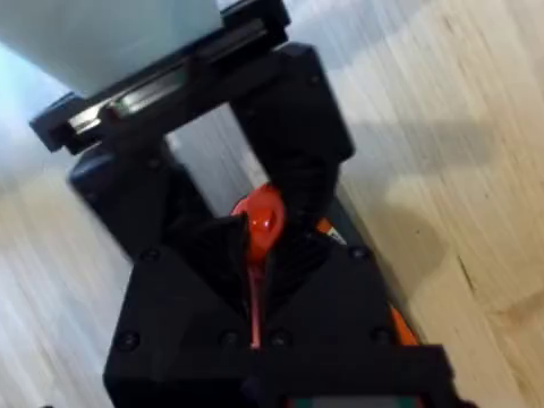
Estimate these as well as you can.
Question: Distance of the surface at [134, 144] from the lens?
Answer: That's 15.5 cm.

Question: Could you estimate how far the surface at [294, 237] is from the camera?
Answer: That's 18.1 cm.

Question: Give me the range from the camera to the surface at [431, 237].
Answer: 30.8 cm from the camera.

Question: Find the depth of the surface at [473, 141].
Answer: That's 29.6 cm.

Question: What's the camera depth reading for the surface at [536, 88]?
Answer: I'd estimate 28.8 cm.

Question: How far is the surface at [536, 88] to the surface at [134, 144]?
Answer: It's about 27.3 cm.

Question: The surface at [188, 86]: less than 30 cm from camera?
Answer: yes

